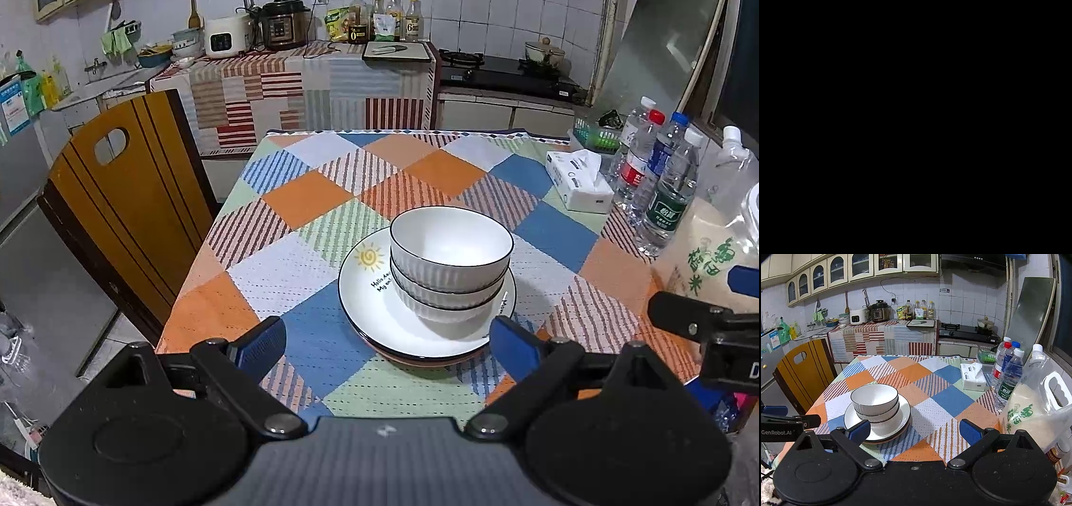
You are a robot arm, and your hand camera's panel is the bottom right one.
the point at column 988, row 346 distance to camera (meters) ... 1.38
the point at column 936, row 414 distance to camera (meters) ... 0.47
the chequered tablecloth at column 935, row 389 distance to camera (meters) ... 0.57
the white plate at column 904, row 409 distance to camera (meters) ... 0.43
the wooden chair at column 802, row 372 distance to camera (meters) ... 0.63
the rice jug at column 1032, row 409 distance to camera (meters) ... 0.25
